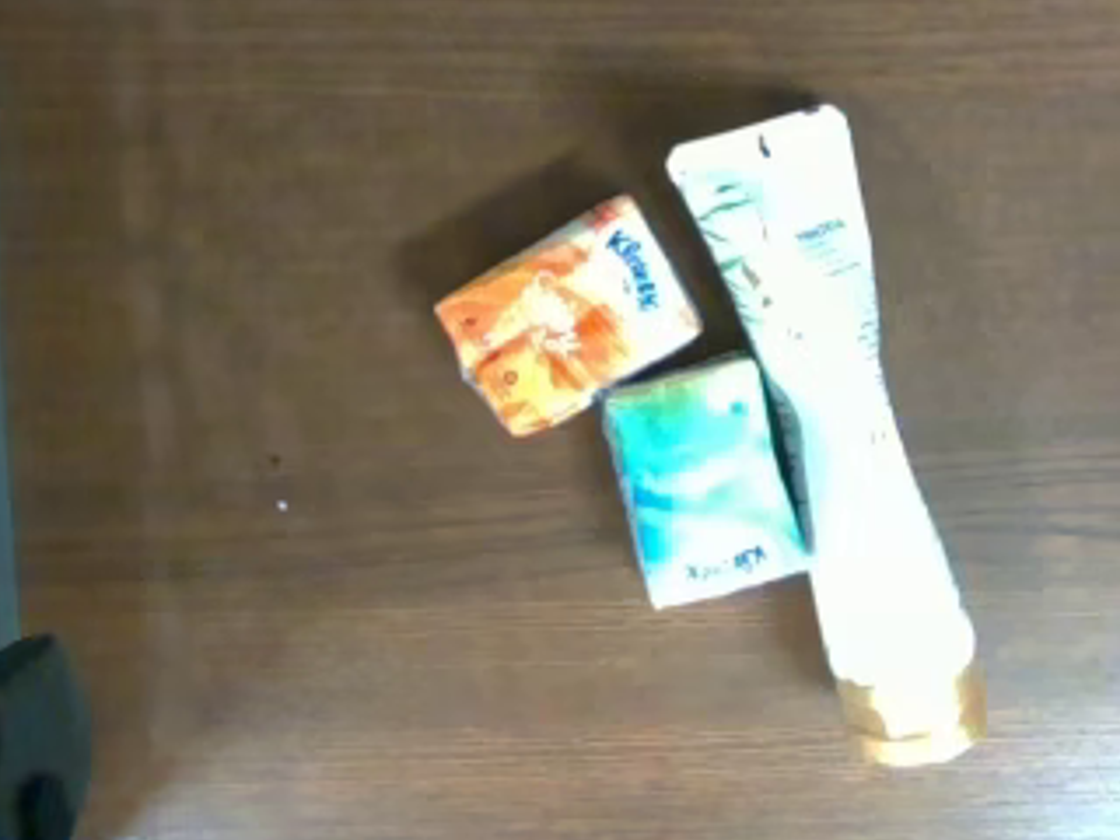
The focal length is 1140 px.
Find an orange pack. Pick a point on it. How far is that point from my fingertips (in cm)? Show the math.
Where the fingertips would meet: at (643, 695), depth ~ 9.5 cm
Orange pack: at (575, 313), depth ~ 37.3 cm
Ahead = object depth - fingertip depth = 37.3 - 9.5 = 27.8 cm
Right of the fingertips ~ -2.5 cm
Down from the fingertips ~ -2.7 cm
Total distance = sqrt(ahead**2 + right**2 + down**2) = sqrt(27.8**2 + (-2.5)**2 + (-2.7)**2) = 28.0 cm
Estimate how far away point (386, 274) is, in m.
0.395
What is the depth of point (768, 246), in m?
0.347
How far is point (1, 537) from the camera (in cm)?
38.2
